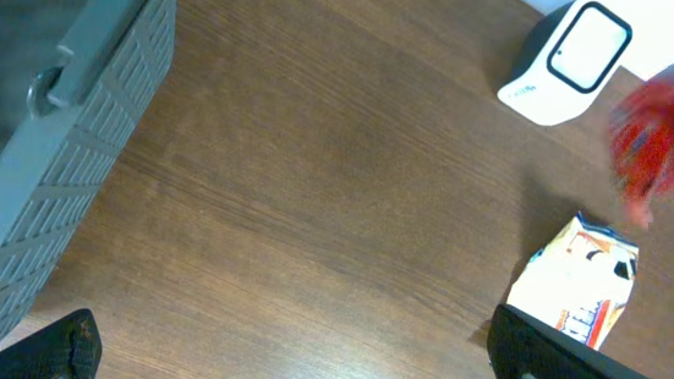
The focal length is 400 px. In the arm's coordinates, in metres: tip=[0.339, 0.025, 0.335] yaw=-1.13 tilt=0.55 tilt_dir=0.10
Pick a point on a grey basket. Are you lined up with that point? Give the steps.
Grey basket: pixel (6, 206)
Where the gripper would land: (231, 237)
Offset right in the picture ≈ -0.096 m
Offset up in the picture ≈ 0.030 m
Picture right, in the arm's axes = (cos(yaw), sin(yaw)) = (cos(-1.13), sin(-1.13)) = (0.427, -0.904)
Picture up, in the arm's axes = (-sin(yaw), cos(yaw)) = (0.904, 0.427)
Move = offset right × picture right + offset up × picture up = -0.096 × (0.427, -0.904) + 0.030 × (0.904, 0.427) = (-0.014, 0.100) m
Target = tip + move = (0.339, 0.025) + (-0.014, 0.100) = (0.325, 0.125) m
Distance to move = √((-0.014)² + 0.100²) = 0.101 m
Lined up (within 0.02 m)? 0.101 ≥ 0.02, so no
